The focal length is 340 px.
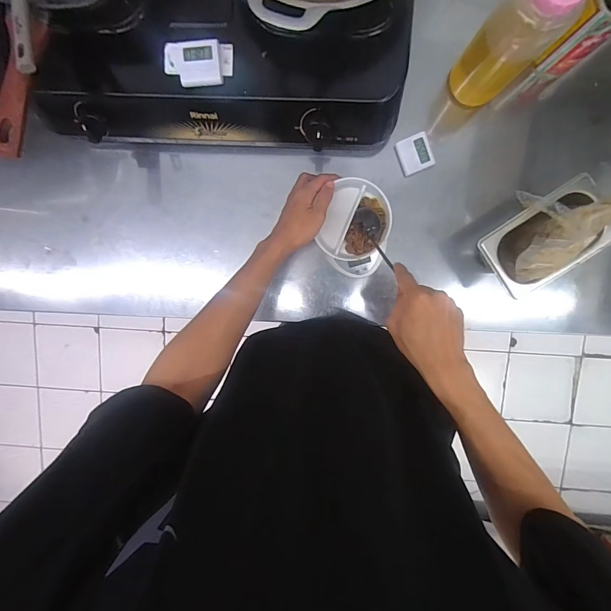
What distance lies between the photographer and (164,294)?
0.648m

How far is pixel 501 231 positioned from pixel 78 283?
0.749m

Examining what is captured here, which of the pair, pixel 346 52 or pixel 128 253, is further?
pixel 128 253

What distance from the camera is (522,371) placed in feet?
5.727

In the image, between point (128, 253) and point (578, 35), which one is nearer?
point (578, 35)

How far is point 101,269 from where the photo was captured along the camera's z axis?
0.646 m

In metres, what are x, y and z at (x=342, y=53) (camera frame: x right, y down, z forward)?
(0.060, -0.406, 0.556)

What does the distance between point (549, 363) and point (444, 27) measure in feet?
5.000

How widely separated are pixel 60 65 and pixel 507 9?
632 mm

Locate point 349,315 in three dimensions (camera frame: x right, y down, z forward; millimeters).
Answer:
(81, 18, 626)

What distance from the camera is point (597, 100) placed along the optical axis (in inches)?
23.28

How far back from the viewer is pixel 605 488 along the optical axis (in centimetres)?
164.9

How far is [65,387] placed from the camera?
1652 mm

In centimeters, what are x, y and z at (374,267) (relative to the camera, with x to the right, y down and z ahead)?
(12.0, -6.6, 60.5)

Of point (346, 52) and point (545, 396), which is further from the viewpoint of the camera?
point (545, 396)

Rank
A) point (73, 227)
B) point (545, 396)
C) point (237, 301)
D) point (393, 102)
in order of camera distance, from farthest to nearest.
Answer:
point (545, 396)
point (73, 227)
point (393, 102)
point (237, 301)

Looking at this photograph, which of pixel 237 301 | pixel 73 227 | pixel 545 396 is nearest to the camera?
pixel 237 301

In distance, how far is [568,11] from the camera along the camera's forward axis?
0.369 m

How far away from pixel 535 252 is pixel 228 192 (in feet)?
1.571

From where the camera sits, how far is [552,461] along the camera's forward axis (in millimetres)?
1585

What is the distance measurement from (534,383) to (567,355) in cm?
24.5

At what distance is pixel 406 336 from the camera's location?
0.405 m

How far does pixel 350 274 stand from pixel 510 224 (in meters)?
0.255
